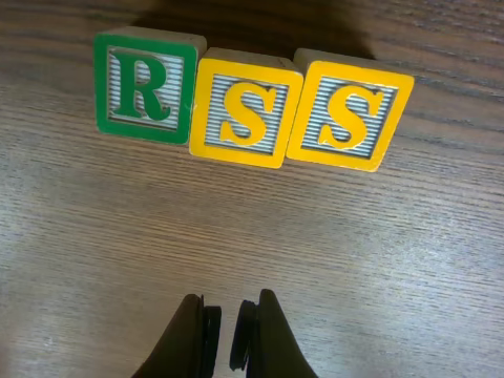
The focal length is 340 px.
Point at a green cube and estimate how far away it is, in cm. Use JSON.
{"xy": [145, 58], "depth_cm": 9.8}
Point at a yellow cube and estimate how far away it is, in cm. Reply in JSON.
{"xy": [248, 83], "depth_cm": 9.9}
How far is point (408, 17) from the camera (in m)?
0.11
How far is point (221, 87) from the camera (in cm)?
10.0
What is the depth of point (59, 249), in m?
0.17
